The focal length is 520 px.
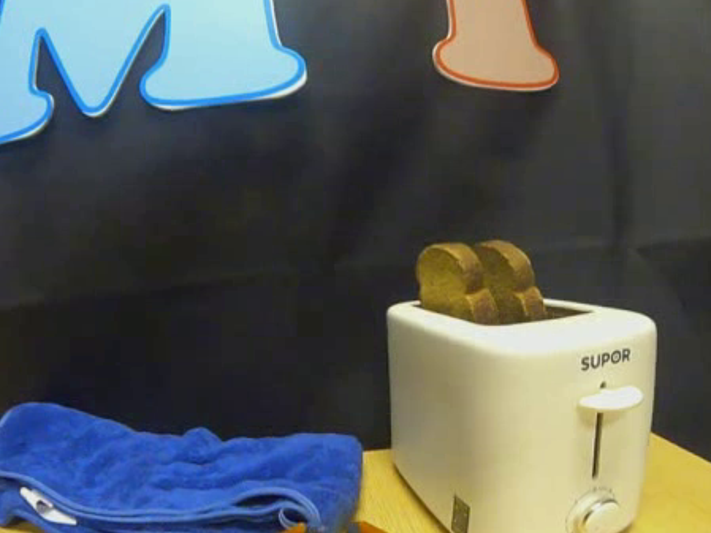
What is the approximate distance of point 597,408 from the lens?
0.736 ft

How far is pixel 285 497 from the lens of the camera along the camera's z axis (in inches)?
11.06

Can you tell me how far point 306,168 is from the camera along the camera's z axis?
17.58 inches

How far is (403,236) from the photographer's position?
47.2 cm

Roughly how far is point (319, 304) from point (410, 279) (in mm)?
91

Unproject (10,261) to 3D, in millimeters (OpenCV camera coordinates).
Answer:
(-324, -13, 395)

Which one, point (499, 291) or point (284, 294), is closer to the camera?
point (499, 291)

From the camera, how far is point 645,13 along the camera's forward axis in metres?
0.49

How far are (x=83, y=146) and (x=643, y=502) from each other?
0.57 metres

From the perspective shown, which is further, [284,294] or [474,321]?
[284,294]

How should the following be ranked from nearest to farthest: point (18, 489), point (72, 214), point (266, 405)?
point (18, 489) < point (72, 214) < point (266, 405)

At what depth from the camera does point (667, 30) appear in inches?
18.78

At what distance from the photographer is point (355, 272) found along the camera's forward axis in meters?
0.46

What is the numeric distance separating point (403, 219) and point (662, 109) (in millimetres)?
355

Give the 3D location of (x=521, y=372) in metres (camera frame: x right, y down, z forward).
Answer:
(0.082, 0.057, 0.231)

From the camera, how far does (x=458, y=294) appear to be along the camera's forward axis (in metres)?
0.33

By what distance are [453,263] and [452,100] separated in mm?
243
